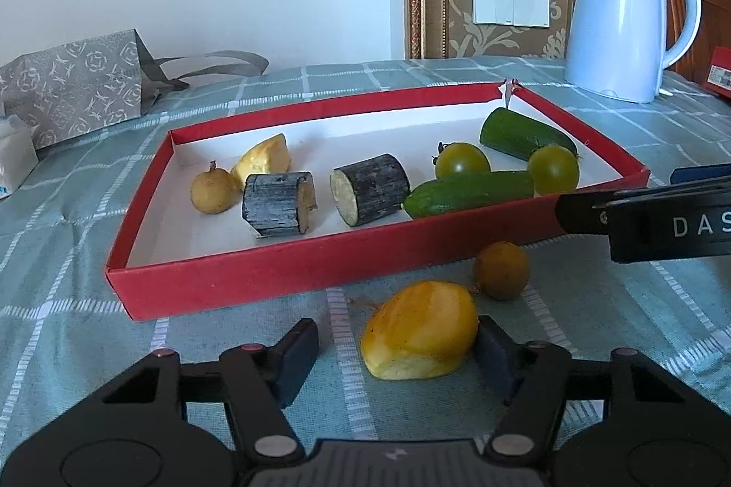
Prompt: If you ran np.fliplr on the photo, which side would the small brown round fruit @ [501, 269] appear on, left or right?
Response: left

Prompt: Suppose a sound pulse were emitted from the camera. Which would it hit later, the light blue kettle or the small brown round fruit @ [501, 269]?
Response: the light blue kettle

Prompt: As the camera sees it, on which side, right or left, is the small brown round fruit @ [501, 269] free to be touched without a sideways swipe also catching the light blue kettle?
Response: left

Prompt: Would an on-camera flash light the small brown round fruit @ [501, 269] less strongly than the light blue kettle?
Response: no

